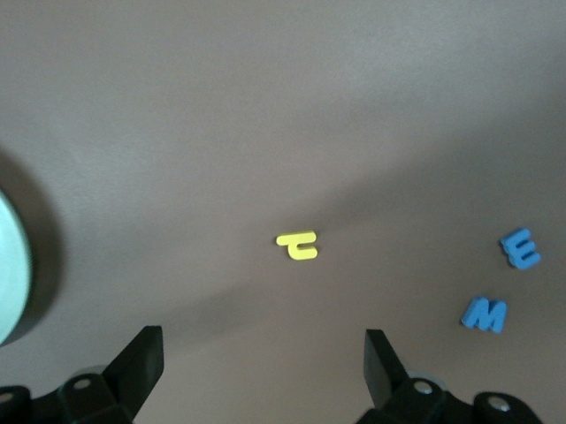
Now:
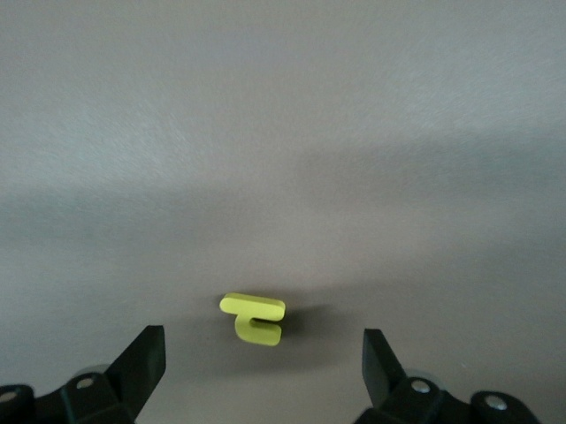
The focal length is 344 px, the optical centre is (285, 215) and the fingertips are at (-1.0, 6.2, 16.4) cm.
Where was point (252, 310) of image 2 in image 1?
[296, 239]
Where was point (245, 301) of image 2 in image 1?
[290, 235]
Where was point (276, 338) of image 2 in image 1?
[315, 253]
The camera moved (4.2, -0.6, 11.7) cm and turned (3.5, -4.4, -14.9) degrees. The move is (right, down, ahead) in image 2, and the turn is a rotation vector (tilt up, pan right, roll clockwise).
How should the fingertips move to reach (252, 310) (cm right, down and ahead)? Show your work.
Same point in image 1: (296, 239)
Lens distortion: small
With the camera's turn undone = (296, 239) rotated by (-3.5, 4.4, 14.9) degrees = (313, 266)
Disparity in x = 313 - 252 = 61 px
Pixels from centre = 313 - 285 = 28 px
Depth = (focal length * move right - pixels from centre * move ahead) / disparity = (344 * 4.2 - 28 * 11.7) / 61 = (1444.8 - 327.6) / 61 = 1117.2 / 61 = 18.3 cm
Right of the camera = (x - centre x) * depth / focal length = (252 - 285) * 18.3 / 344 = -1.8 cm
Down from the camera = (y - centre y) * depth / focal length = (310 - 215) * 18.3 / 344 = 5.1 cm
From the fingertips = (right, down, depth) - fingertips = (-1.8, 5.1, 18.3) - (-1.0, 6.2, 16.4) = (-0.8, -1.1, 1.9) cm
Between the fingers? no
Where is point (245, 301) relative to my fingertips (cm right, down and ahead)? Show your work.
Same point in image 1: (290, 235)
Lens distortion: small
With the camera's turn undone = (290, 235) rotated by (-3.5, 4.4, 14.9) degrees = (308, 260)
Disparity in x = 308 - 245 = 63 px
Pixels from centre = 308 - 285 = 23 px
Depth = (focal length * move right - pixels from centre * move ahead) / disparity = (344 * 4.2 - 23 * 11.7) / 63 = (1444.8 - 269.1) / 63 = 1175.7 / 63 = 18.7 cm
Right of the camera = (x - centre x) * depth / focal length = (245 - 285) * 18.7 / 344 = -2.2 cm
Down from the camera = (y - centre y) * depth / focal length = (301 - 215) * 18.7 / 344 = 4.7 cm
From the fingertips = (right, down, depth) - fingertips = (-2.2, 4.7, 18.7) - (-1.0, 6.2, 16.4) = (-1.2, -1.5, 2.3) cm
Between the fingers? no
